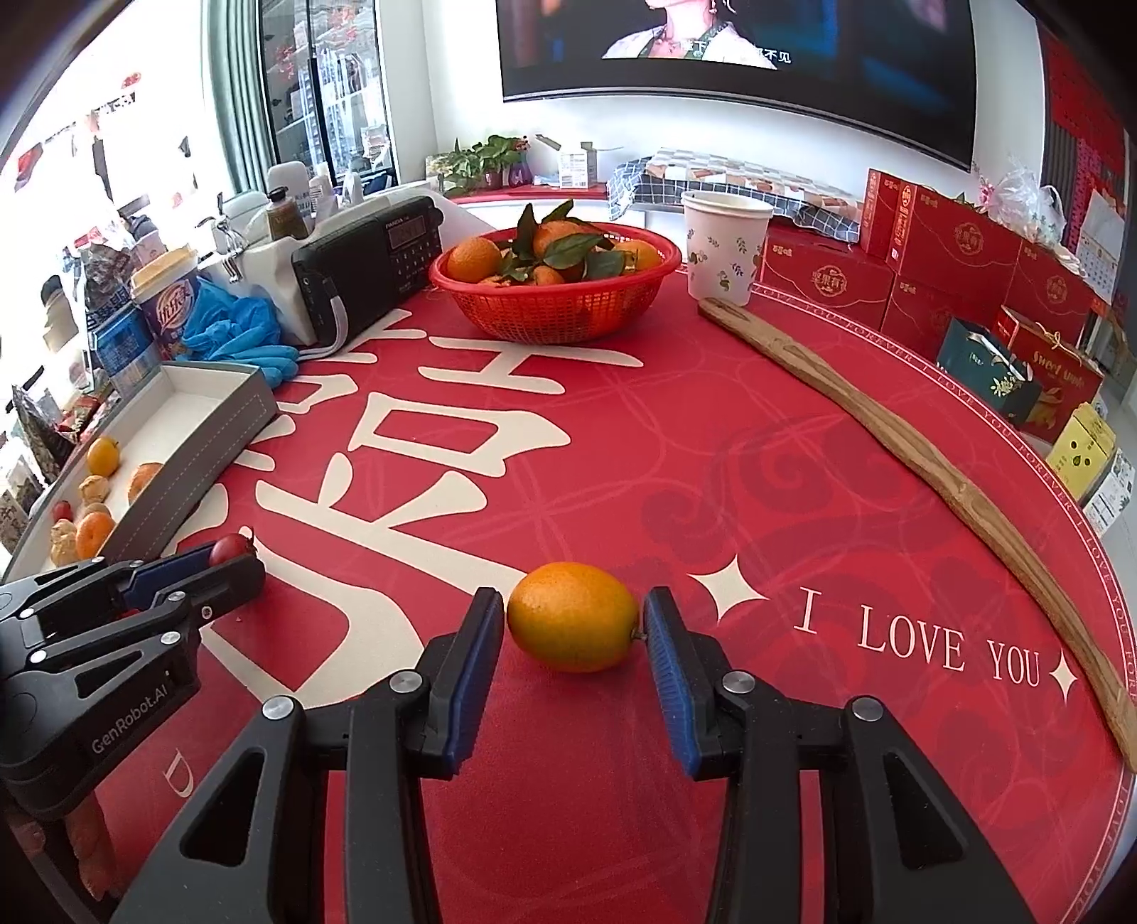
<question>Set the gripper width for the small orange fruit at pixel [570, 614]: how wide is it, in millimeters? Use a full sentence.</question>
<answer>The estimated width of the small orange fruit at pixel [570, 614] is 34 millimeters.</answer>
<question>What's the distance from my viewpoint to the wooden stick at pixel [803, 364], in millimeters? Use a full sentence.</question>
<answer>The z-distance from the camera to the wooden stick at pixel [803, 364] is 231 millimeters.</answer>
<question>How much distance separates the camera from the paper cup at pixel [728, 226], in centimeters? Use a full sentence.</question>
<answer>In camera coordinates, the paper cup at pixel [728, 226] has a depth of 25.3 centimeters.</answer>
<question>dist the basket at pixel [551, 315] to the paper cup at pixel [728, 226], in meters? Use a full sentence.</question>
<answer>From the basket at pixel [551, 315] to the paper cup at pixel [728, 226] it is 0.150 meters.</answer>
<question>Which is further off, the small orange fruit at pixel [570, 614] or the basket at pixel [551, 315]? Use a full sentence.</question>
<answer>Of the small orange fruit at pixel [570, 614] and the basket at pixel [551, 315], the one sitting further away is the basket.</answer>
